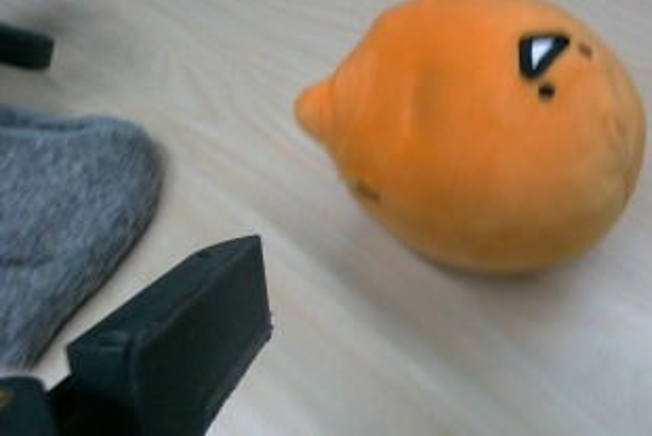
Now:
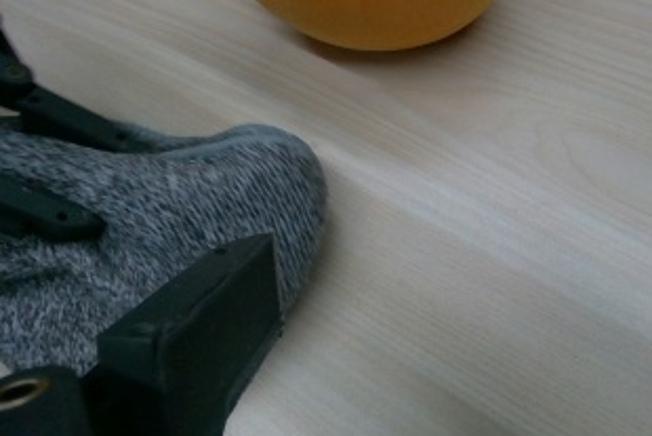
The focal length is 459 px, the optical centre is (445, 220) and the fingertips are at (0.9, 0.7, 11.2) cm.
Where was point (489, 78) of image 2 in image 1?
[585, 304]
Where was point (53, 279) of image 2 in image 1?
out of view
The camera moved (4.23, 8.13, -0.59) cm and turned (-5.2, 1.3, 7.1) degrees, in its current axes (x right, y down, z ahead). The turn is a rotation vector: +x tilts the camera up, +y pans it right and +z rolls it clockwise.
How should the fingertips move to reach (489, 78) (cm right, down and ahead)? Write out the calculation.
Same point in image 1: (585, 304)
Lens distortion: small
Without the rotation = (585, 304) rotated by (5.2, -1.3, -7.1) degrees = (579, 244)
Shift in y = 244 - 78 = 166 px
Pixels from centre = 244 - 220 = 24 px
Depth = (focal length · move down - pixels from centre · move ahead) / shift = (459 · 8.13 - 24 · (-0.59)) / 166 = (3731.67 - (-14.16)) / 166 = 3745.83 / 166 = 22.6 cm
Right of the camera = (x - centre x) · depth / focal length = (489 - 445) · 22.6 / 459 = 2.2 cm
Down from the camera = (y - centre y) · depth / focal length = (78 - 220) · 22.6 / 459 = -7.0 cm
Offset = (right, down, depth) - fingertips = (2.2, -7.0, 22.6) - (0.9, 0.7, 11.2) = (1.3, -7.7, 11.4) cm
Between the fingers? no
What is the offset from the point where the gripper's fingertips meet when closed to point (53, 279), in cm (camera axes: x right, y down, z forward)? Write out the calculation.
Same point in image 1: out of view, so can't triangulate
Depth by eye ≈ 15.0 cm
Right of the camera = (x - centre x) · depth / focal length = (53 - 445) · 15.0 / 459 = -12.8 cm
Down from the camera = (y - centre y) · depth / focal length = (279 - 220) · 15.0 / 459 = 1.9 cm
Offset = (right, down, depth) - fingertips = (-12.8, 1.9, 15.0) - (0.9, 0.7, 11.2) = (-13.7, 1.2, 3.8) cm
Between the fingers? no
